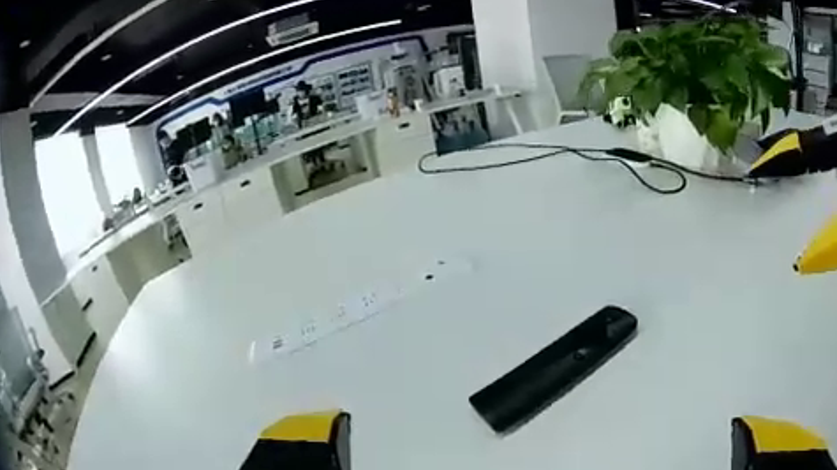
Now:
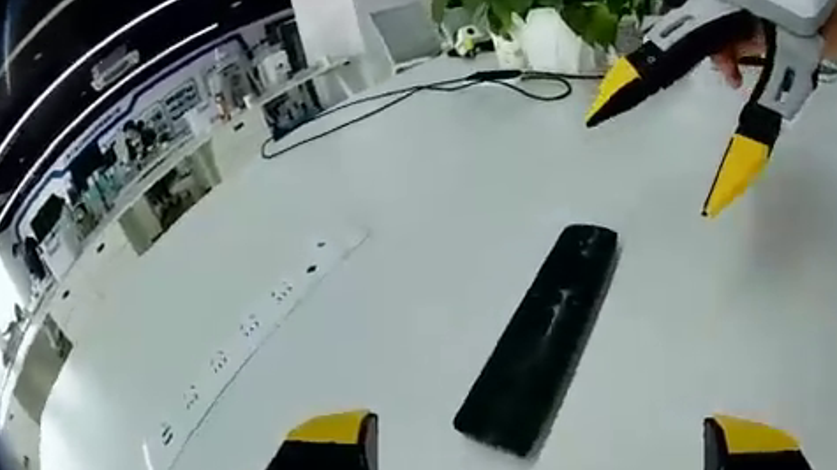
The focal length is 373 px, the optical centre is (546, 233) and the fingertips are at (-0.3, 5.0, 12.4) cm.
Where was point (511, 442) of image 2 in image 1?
[497, 422]
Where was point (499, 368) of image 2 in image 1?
[514, 380]
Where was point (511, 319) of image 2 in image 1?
[535, 355]
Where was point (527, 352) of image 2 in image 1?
[535, 379]
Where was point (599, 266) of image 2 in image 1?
[615, 341]
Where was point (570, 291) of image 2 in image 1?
[585, 350]
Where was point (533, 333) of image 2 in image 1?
[543, 369]
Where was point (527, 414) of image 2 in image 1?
[517, 410]
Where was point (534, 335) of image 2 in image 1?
[544, 370]
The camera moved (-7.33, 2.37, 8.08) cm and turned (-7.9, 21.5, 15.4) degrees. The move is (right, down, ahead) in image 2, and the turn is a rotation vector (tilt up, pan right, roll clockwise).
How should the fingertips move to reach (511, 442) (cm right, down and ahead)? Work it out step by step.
In image 1: (497, 422)
Lens distortion: noticeable, but triangulation still works here
Without the rotation = (497, 422) rotated by (7.9, -21.5, -15.4) degrees = (400, 402)
Disparity in x = 400 - 511 = -111 px
Pixels from centre = 400 - 546 = -146 px
Depth = (focal length * move right - pixels from centre * move ahead) / disparity = (373 * (-7.33) - (-146) * 8.08) / (-111) = (-2734.09 - (-1179.68)) / (-111) = -1554.41 / (-111) = 14.0 cm
Right of the camera ~ -1.5 cm
Down from the camera ~ 8.9 cm
Offset = (right, down, depth) - fingertips = (-1.5, 8.9, 14.0) - (-0.3, 5.0, 12.4) = (-1.2, 3.9, 1.6) cm
Would closing now pinch that exact spot? no
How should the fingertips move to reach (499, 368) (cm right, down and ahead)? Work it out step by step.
In image 1: (514, 380)
Lens distortion: small
Without the rotation = (514, 380) rotated by (7.9, -21.5, -15.4) degrees = (405, 356)
Disparity in x = 405 - 499 = -94 px
Pixels from centre = 405 - 546 = -141 px
Depth = (focal length * move right - pixels from centre * move ahead) / disparity = (373 * (-7.33) - (-141) * 8.08) / (-94) = (-2734.09 - (-1139.28)) / (-94) = -1594.81 / (-94) = 17.0 cm
Right of the camera ~ -2.2 cm
Down from the camera ~ 6.5 cm
Offset = (right, down, depth) - fingertips = (-2.2, 6.5, 17.0) - (-0.3, 5.0, 12.4) = (-1.9, 1.5, 4.6) cm
Would closing now pinch that exact spot? no
